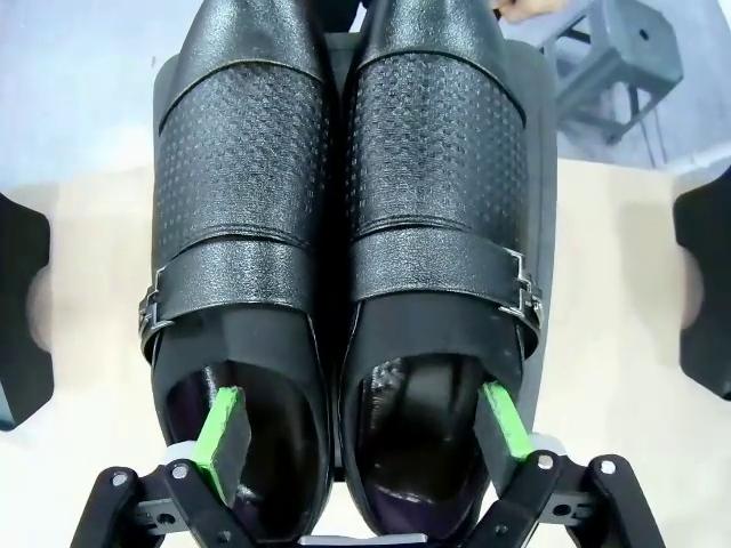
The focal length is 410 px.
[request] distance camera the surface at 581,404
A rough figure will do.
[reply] about 30 centimetres
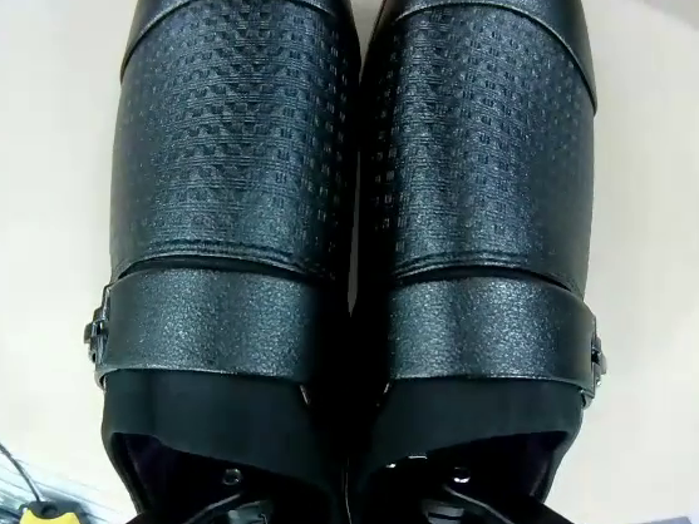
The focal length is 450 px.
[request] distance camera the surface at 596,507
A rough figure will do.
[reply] about 26 centimetres
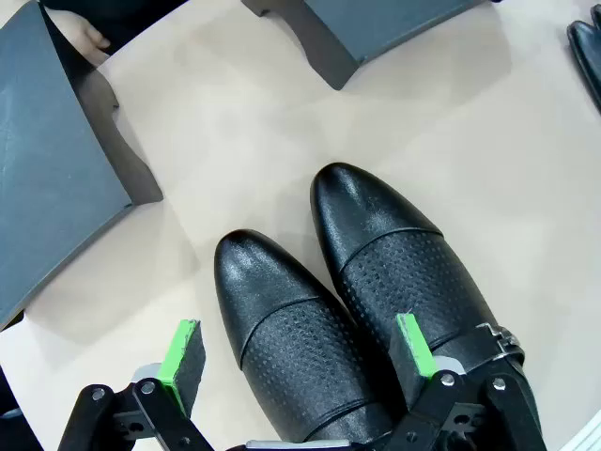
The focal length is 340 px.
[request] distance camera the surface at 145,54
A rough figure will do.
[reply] about 30 centimetres
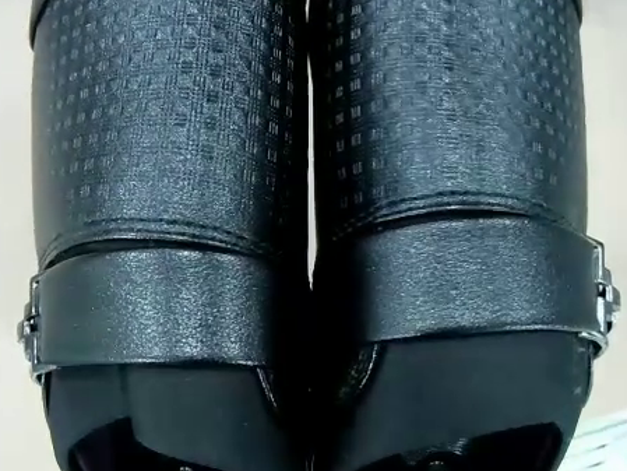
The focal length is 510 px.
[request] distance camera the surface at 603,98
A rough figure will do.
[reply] about 34 centimetres
